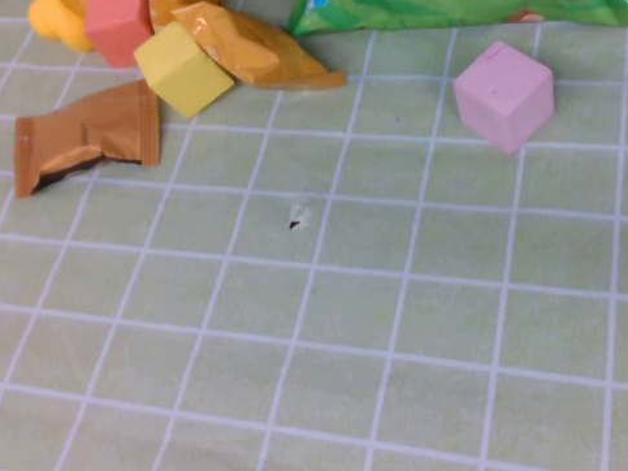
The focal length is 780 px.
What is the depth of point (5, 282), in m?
0.424
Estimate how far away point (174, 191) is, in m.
0.434
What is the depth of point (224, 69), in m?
0.452
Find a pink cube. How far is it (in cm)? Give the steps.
Pixel: (505, 90)
Opposite edges: (473, 62), (539, 128)
Span in pixels = √((539 − 473)² + (128 − 62)²) = 93 px
Physical span ≈ 4.8 cm
Depth = focal length × physical span ÷ span in pixels = 780 × 4.8 ÷ 93 = 40.3 cm
